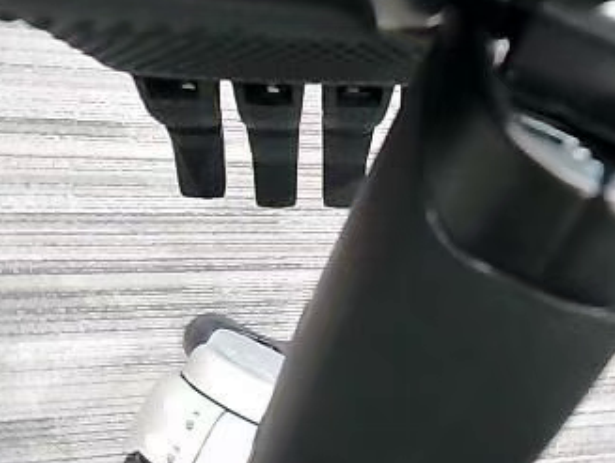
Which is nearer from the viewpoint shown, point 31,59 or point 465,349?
point 465,349

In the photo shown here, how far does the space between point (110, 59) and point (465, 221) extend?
0.050 meters

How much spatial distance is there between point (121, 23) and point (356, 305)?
0.140 ft

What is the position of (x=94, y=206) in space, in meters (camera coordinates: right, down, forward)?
(-0.222, -0.026, 0.609)

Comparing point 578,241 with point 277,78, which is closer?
point 578,241

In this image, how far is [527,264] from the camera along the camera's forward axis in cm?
6.3

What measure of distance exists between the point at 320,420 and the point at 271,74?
0.164 feet

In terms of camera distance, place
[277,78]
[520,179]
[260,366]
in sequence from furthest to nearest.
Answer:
1. [260,366]
2. [277,78]
3. [520,179]

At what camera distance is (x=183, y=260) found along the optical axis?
0.617 metres

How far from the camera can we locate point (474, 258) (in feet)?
0.212

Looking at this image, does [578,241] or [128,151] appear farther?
[128,151]

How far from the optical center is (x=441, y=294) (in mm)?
68

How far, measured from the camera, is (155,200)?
0.621m

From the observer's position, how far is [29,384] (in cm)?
57.4

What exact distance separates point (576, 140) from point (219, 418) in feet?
0.689

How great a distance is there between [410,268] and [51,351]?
0.593 metres

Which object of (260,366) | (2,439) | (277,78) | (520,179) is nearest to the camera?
(520,179)

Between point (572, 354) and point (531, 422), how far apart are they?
12 millimetres

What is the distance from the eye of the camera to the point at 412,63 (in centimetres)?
7.2

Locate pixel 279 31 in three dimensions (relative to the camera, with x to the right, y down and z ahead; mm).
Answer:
(-3, -22, 64)

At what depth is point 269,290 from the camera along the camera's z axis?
0.631m

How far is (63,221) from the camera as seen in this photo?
60.1 centimetres

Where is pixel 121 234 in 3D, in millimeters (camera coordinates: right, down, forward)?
(-196, 4, 610)
